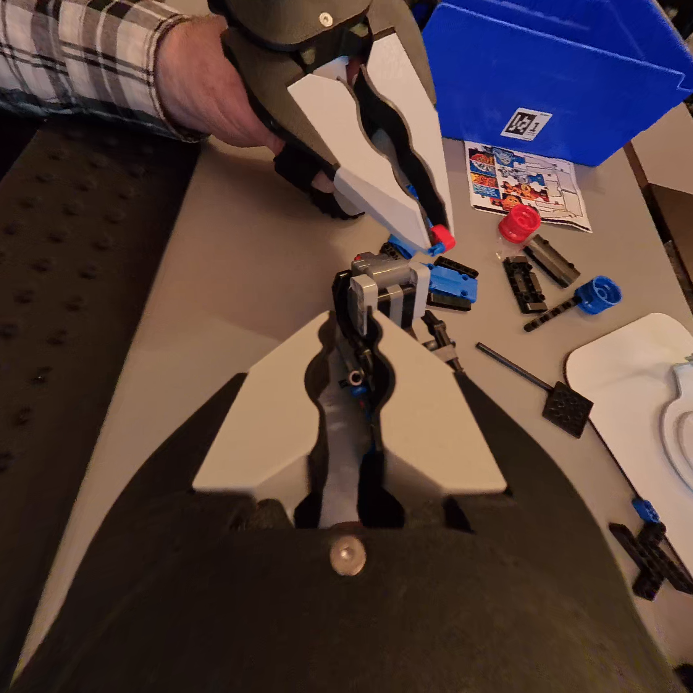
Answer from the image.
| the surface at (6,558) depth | 14.1 cm |
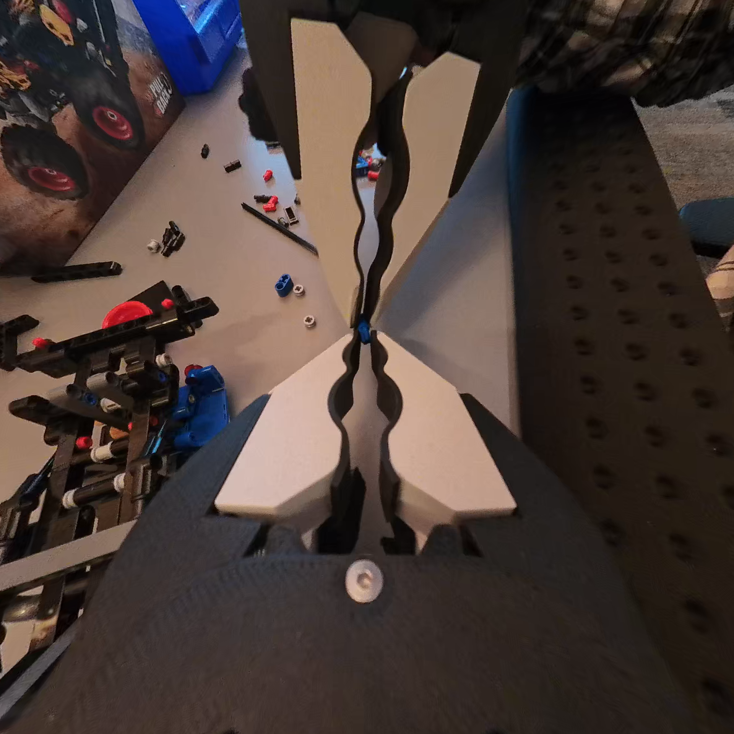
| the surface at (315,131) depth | 10.3 cm |
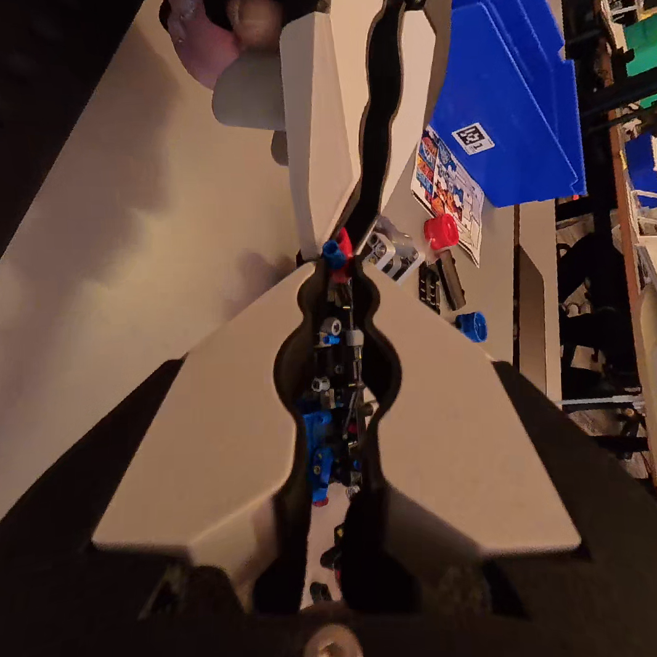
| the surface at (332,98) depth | 13.4 cm |
